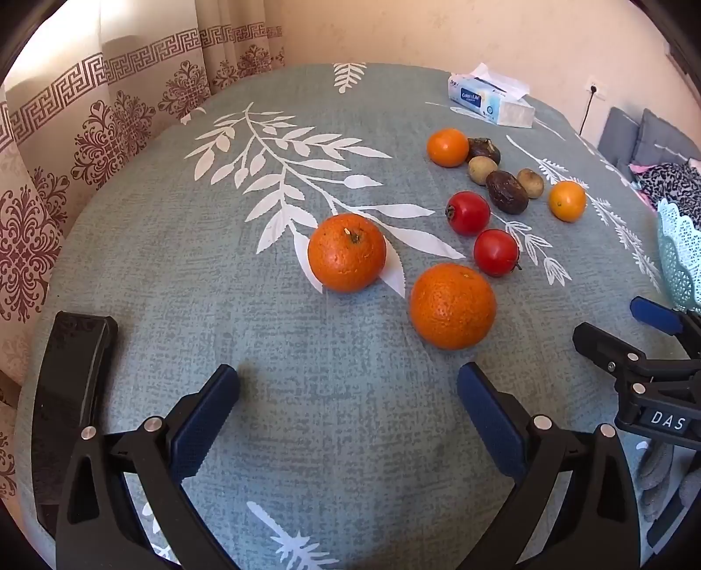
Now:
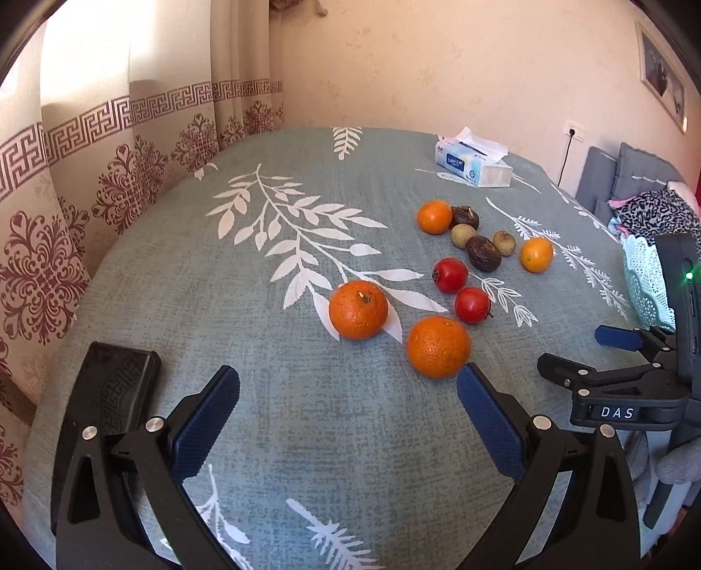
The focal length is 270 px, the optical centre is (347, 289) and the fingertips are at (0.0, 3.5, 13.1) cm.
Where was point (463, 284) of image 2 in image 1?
[484, 225]
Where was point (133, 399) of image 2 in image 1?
[89, 373]
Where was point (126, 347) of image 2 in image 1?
[88, 314]
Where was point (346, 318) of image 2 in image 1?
[328, 262]
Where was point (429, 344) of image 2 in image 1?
[441, 305]
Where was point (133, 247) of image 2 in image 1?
[106, 202]
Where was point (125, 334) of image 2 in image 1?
[89, 299]
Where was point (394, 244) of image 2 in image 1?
[399, 175]
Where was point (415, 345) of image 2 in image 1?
[422, 304]
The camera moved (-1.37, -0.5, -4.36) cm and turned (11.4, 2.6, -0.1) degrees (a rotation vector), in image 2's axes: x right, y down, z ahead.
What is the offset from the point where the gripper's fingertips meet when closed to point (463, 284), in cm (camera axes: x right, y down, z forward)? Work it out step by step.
Match in image 1: (484, 225)
Lens distortion: too large to triangulate
Estimated depth ≈ 20.7 cm
Right of the camera ≈ 9.5 cm
Down from the camera ≈ -0.4 cm
Offset = (right, down, depth) − fingertips = (9.5, -0.4, 20.7) − (0.0, 3.5, 13.1) = (9.5, -3.9, 7.6) cm
Is that point where the fingertips would close? no
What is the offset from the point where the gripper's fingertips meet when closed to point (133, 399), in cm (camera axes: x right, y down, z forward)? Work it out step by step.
Match in image 1: (89, 373)
Lens distortion: too large to triangulate
Estimated depth ≈ 11.5 cm
Right of the camera ≈ -13.0 cm
Down from the camera ≈ 6.7 cm
Offset = (right, down, depth) − fingertips = (-13.0, 6.7, 11.5) − (0.0, 3.5, 13.1) = (-13.0, 3.2, -1.6) cm
Is that point where the fingertips would close? no
